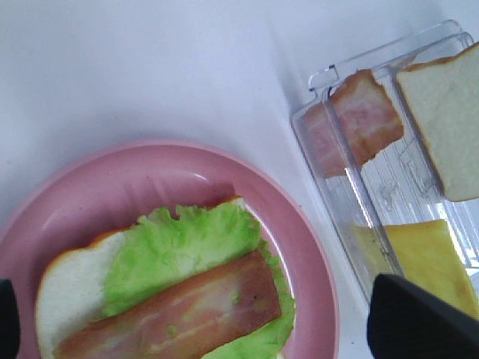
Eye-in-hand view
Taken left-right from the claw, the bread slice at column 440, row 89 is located 7.0 inches to the right.
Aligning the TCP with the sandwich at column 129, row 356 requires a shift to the left.
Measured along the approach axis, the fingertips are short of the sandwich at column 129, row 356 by 3.1 inches.
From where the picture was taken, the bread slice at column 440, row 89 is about 12.3 inches away.
